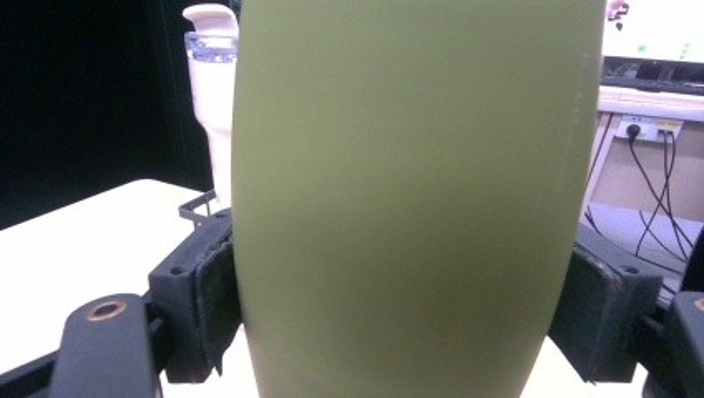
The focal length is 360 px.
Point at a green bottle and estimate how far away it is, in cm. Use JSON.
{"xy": [415, 191], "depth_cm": 5.3}
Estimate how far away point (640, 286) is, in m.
0.066
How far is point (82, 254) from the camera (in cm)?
43.8
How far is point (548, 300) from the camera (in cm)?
6.4
